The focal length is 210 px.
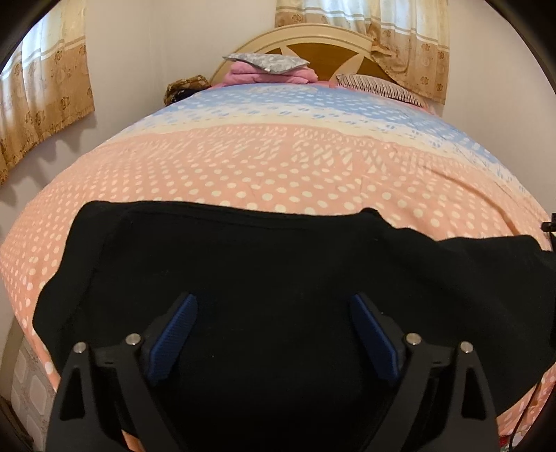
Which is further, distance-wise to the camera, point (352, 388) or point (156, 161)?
point (156, 161)

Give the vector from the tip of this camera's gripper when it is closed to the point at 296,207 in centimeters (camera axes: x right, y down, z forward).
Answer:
(2.1, -6.0, 4.5)

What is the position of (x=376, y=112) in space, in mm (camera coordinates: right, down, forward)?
(325, -387, 519)

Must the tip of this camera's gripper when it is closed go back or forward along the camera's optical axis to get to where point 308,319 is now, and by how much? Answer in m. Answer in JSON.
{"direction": "back", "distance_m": 0.036}

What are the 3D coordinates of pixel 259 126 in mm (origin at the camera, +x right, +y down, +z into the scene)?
(-22, -195, 338)

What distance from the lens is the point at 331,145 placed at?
0.280 m

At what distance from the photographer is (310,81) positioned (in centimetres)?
106.6

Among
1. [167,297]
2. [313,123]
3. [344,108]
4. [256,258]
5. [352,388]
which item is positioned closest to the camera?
[352,388]

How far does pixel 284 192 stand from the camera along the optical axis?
7.57 inches

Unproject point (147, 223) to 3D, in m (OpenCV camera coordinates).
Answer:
(-0.080, -0.009, 0.121)

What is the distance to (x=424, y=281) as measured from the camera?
10.3 cm

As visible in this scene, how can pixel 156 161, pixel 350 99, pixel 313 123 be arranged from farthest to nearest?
pixel 350 99
pixel 313 123
pixel 156 161

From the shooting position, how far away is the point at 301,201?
181 millimetres

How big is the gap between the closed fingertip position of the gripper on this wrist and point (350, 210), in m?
0.100

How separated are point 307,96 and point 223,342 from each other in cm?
80.3

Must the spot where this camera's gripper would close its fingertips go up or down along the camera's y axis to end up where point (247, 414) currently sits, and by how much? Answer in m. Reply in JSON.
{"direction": "down", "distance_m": 0.037}

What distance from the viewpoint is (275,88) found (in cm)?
82.8

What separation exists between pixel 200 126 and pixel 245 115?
0.102m

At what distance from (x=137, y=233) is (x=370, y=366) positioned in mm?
146

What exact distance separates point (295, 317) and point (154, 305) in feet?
0.225

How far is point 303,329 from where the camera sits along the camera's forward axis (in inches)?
3.57

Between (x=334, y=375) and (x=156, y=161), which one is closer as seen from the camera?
(x=334, y=375)

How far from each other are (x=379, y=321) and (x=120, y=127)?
181.3 centimetres

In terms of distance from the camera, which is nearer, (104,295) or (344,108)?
(104,295)

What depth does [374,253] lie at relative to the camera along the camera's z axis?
0.119 meters

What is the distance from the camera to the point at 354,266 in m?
0.114

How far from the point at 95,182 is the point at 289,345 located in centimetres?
32.7
